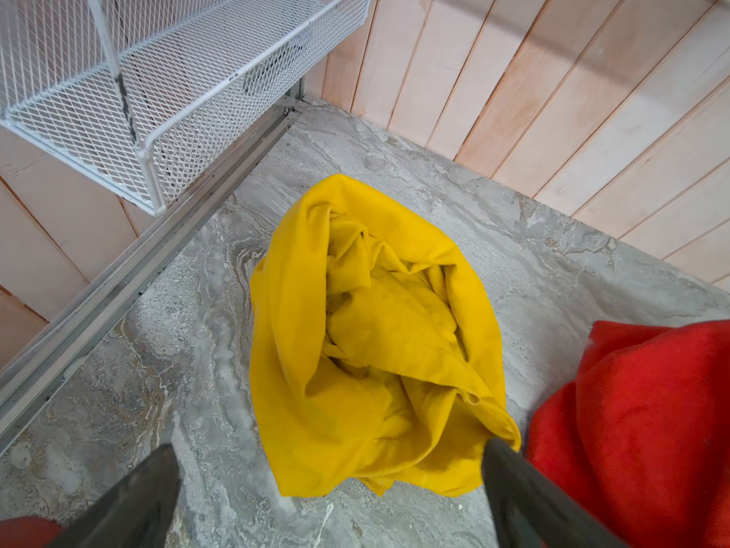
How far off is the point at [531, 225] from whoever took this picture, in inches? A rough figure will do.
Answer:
I'd say 18 inches.
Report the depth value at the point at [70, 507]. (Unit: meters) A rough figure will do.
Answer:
Roughly 0.18 meters.
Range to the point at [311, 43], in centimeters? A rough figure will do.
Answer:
Depth: 29 centimeters.
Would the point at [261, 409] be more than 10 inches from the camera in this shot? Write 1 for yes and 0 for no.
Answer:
0
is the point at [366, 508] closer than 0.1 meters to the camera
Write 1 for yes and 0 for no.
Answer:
0
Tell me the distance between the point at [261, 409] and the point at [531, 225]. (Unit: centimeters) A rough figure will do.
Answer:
Just about 42 centimeters.
